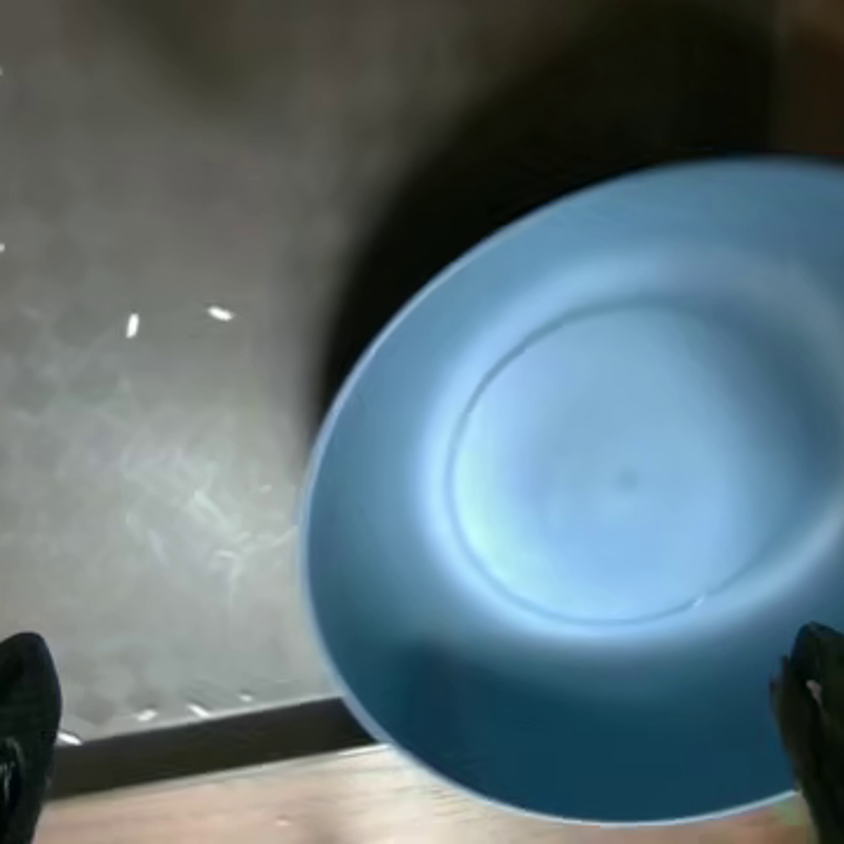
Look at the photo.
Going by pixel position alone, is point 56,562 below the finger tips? No.
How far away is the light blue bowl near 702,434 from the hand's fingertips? ~18.4 cm.
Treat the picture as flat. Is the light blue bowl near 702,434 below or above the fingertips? Above.
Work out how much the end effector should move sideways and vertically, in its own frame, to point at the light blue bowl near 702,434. Right 9.6 cm, down 3.7 cm.
